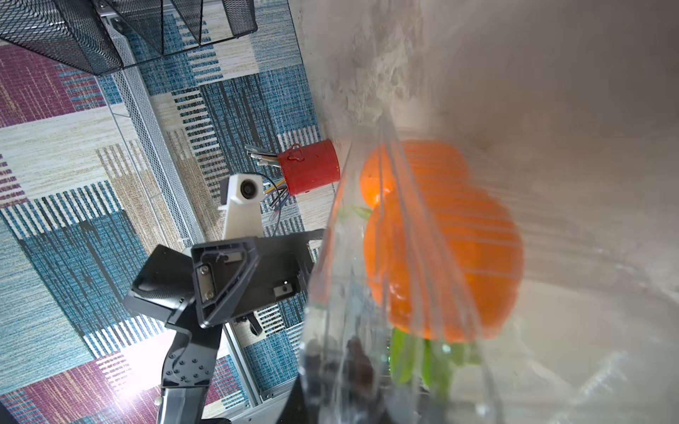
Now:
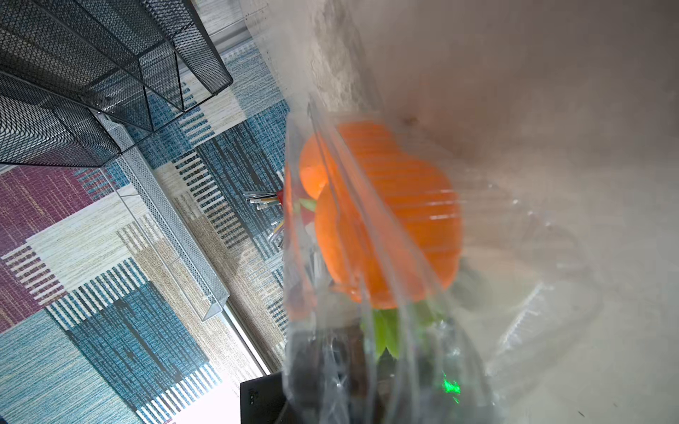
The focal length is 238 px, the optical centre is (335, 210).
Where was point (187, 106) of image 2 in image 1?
[202, 40]
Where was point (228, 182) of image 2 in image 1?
[227, 131]
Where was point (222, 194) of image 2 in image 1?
[217, 141]
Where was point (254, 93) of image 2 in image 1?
[272, 49]
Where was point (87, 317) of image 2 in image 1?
[46, 231]
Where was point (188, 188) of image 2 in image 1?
[183, 125]
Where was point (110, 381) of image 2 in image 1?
[60, 302]
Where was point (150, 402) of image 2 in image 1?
[100, 330]
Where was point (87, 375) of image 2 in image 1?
[35, 290]
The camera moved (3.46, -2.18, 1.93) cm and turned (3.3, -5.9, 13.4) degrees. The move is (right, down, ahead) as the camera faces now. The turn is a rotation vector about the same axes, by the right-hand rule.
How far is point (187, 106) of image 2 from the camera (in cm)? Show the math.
Match in image 1: (202, 40)
Lens distortion: small, but non-square pixels can throw off triangulation
Estimated depth: about 57.7 cm
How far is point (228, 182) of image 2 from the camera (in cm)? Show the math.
Match in image 1: (227, 131)
Lens distortion: small
With the camera's turn undone = (227, 131) rotated by (-3.3, 5.9, -13.4) degrees = (244, 172)
Disparity in x = 244 - 228 = 16 px
Pixels from centre = 244 - 335 = -91 px
Depth = (focal length * move right - pixels from centre * move ahead) / disparity = (238 * 3.46 - (-91) * 1.93) / 16 = (823.48 - (-175.63)) / 16 = 999.11 / 16 = 62.4 cm
